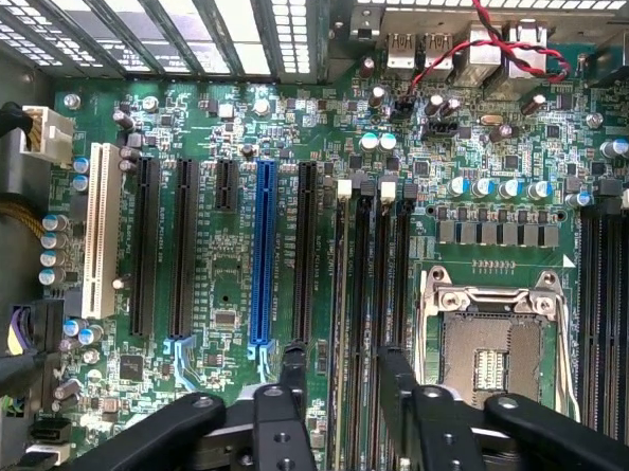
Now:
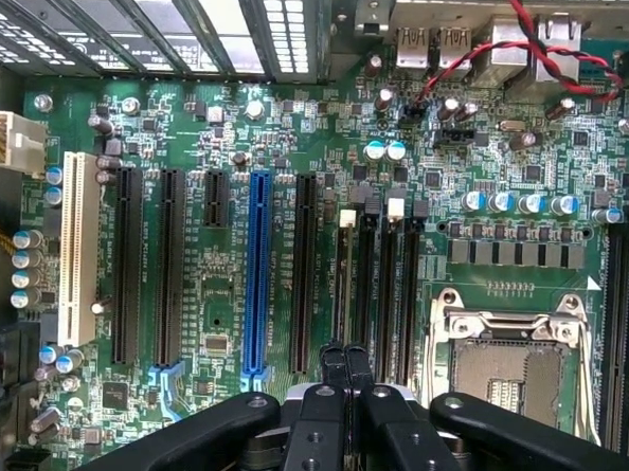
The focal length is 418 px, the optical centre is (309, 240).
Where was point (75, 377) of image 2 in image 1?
[95, 350]
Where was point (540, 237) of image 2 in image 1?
[519, 219]
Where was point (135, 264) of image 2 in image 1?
[152, 245]
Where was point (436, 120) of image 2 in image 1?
[424, 115]
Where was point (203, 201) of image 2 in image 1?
[215, 188]
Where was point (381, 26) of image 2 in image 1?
[373, 32]
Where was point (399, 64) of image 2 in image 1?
[390, 64]
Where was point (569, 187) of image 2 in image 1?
[544, 175]
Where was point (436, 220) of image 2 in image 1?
[425, 204]
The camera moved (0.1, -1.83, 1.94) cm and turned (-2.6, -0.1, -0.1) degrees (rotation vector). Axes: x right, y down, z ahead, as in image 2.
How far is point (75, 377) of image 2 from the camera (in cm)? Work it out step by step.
Same point in image 1: (95, 350)
Lens distortion: small
With the camera's turn undone = (95, 350) rotated by (2.6, 0.1, 0.1) degrees = (98, 329)
Shift in y = 329 - 377 = -48 px
Pixels from centre = 329 - 240 = 89 px
Depth = (focal length * move down - pixels from centre * move ahead) / shift = (418 * (-1.83) - 89 * 1.94) / (-48) = (-764.94 - 172.66) / (-48) = -937.6 / (-48) = 19.5 cm
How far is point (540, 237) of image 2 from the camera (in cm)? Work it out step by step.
Same point in image 1: (519, 219)
Lens distortion: small
With the camera's turn undone = (519, 219) rotated by (2.6, 0.1, 0.1) degrees = (521, 200)
Shift in y = 200 - 237 = -37 px
Pixels from centre = 200 - 240 = -40 px
Depth = (focal length * move down - pixels from centre * move ahead) / shift = (418 * (-1.83) - (-40) * 1.94) / (-37) = (-764.94 - (-77.6)) / (-37) = -687.34 / (-37) = 18.6 cm
